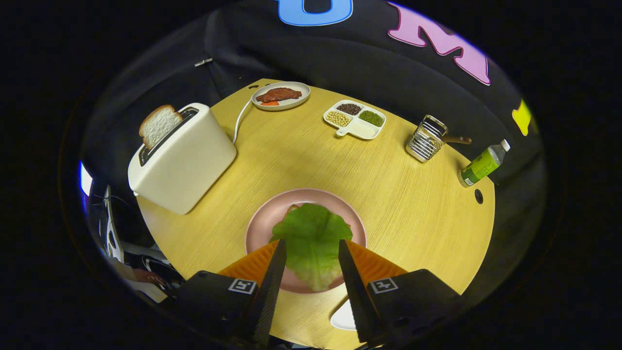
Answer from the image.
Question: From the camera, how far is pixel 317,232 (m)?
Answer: 0.225 m or so.

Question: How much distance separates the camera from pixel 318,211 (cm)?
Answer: That's 24.7 cm.

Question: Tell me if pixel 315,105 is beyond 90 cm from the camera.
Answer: no

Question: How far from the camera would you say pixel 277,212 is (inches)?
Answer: Pixel 277,212 sits about 10.5 in away.

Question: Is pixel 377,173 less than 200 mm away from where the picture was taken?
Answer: no

